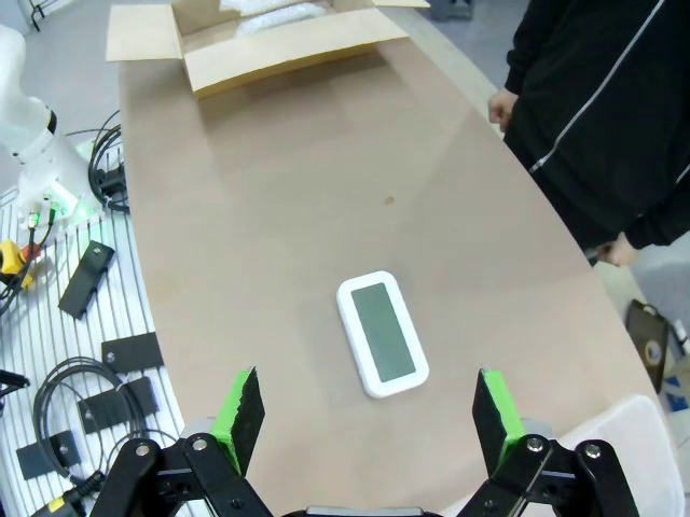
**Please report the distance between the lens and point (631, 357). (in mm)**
About 458 mm from the camera.

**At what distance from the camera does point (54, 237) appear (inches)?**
25.9 in.

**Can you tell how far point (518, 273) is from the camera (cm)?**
Estimated at 50.6 cm.

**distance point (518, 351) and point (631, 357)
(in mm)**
The distance is about 202 mm.

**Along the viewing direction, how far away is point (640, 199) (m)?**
Approximately 0.505 m.

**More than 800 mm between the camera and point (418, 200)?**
No.

